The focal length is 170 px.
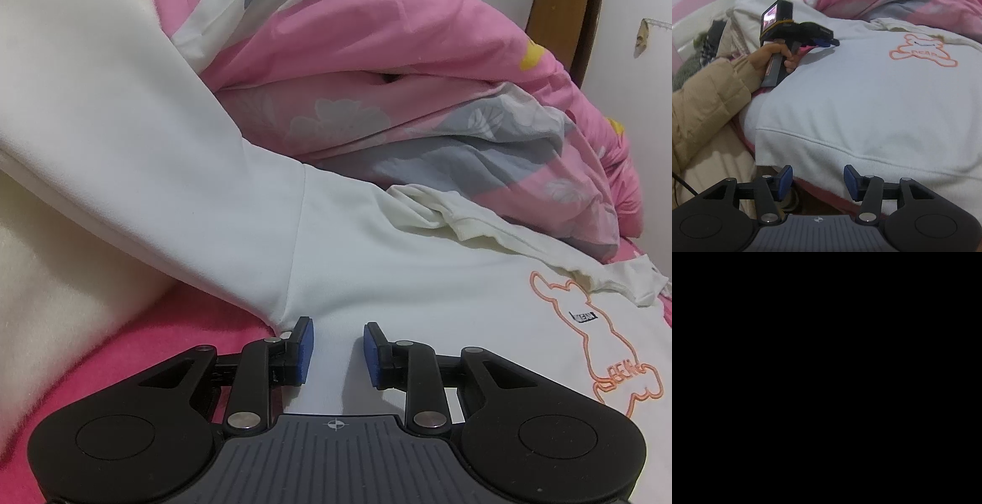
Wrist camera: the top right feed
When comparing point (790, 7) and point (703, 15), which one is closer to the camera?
point (790, 7)

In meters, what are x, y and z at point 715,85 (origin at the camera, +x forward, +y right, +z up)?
(0.245, -0.199, 0.074)

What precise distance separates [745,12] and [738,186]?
0.533m

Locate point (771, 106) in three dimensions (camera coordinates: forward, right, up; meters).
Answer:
(0.266, -0.092, 0.033)

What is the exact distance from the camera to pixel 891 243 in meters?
0.044

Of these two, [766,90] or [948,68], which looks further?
[766,90]

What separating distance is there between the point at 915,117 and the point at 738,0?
2.048 ft

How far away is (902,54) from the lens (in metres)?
0.275

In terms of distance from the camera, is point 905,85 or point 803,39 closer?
point 905,85

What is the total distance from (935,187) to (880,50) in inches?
10.93

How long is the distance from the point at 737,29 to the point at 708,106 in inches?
14.61

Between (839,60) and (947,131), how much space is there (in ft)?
0.772

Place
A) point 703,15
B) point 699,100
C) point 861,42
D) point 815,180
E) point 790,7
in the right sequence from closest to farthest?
point 815,180, point 699,100, point 790,7, point 861,42, point 703,15

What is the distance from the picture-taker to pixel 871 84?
0.232 meters

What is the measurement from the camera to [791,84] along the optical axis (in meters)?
0.294

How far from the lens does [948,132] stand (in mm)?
147

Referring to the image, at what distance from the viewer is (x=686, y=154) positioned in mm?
229

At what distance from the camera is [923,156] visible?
0.145 m

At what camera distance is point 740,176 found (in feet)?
0.984

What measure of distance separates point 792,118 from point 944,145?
0.195m

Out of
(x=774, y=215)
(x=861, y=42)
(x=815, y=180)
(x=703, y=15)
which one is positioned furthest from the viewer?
(x=703, y=15)

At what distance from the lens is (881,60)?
0.275m

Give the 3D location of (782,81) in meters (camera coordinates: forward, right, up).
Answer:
(0.311, -0.086, 0.086)
